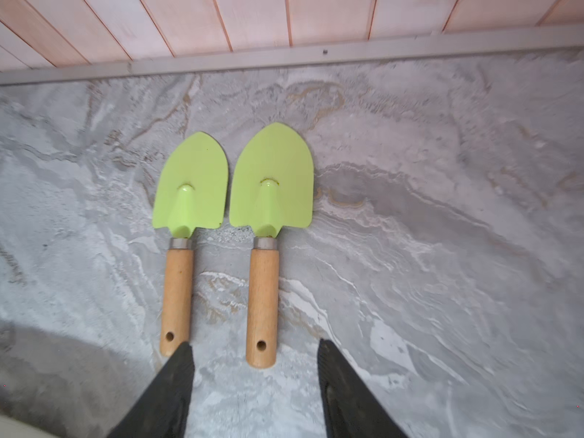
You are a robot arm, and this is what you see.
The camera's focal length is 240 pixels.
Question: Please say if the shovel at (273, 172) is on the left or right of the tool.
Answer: Right.

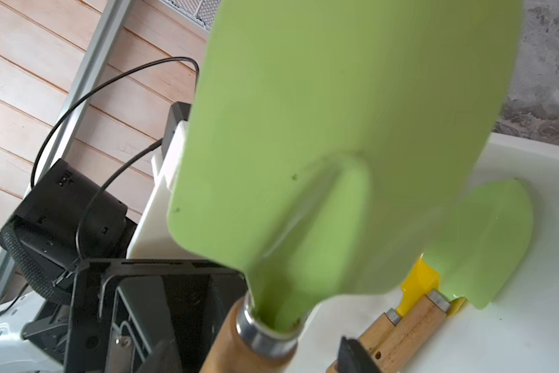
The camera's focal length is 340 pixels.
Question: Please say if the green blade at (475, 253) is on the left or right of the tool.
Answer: Right.

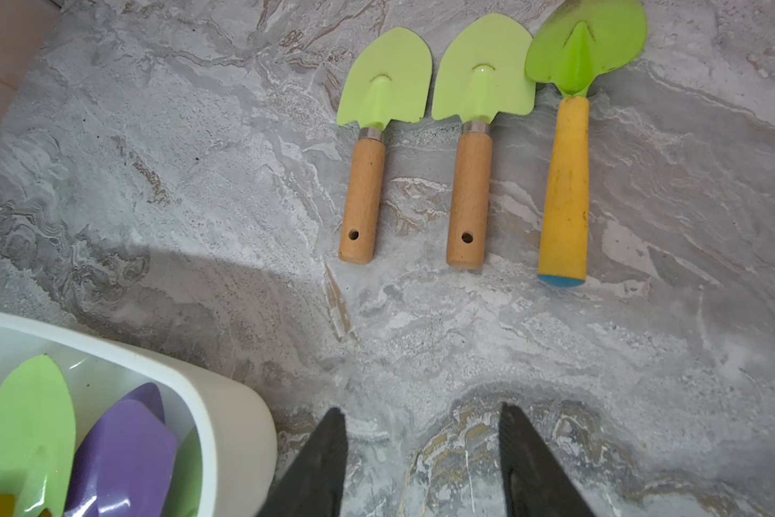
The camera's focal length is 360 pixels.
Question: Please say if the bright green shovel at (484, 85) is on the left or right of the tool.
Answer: Right.

